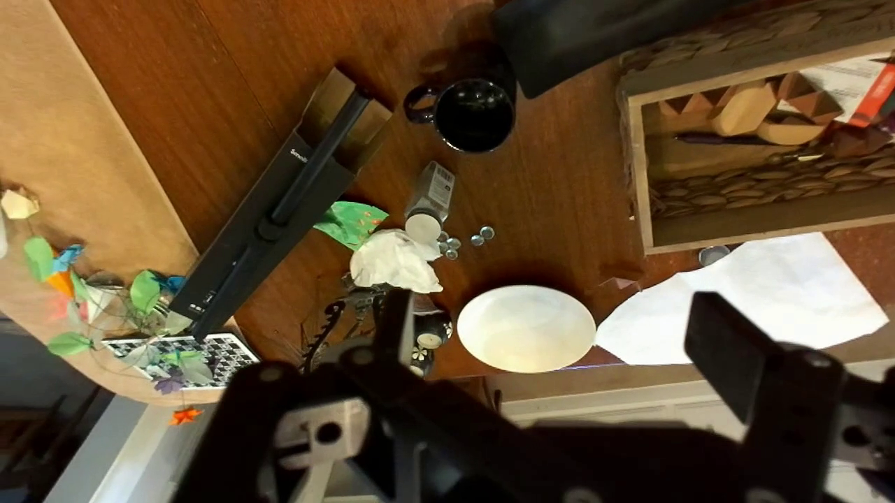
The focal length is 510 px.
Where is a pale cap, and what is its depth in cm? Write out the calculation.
Location: (423, 229)
Edge pixels: (405, 221), (439, 235)
Apparent size = sqrt((439 - 405)^2 + (235 - 221)^2) = 37 px
Physical size ≈ 4.3 cm
Depth = focal length * physical size / apparent size = 510 * 4.3 / 37 = 59.3 cm
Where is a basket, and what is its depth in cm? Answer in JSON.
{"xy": [727, 68], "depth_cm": 44.0}
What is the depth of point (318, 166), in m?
0.572
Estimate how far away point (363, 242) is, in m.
0.749
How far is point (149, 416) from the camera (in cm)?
189.2
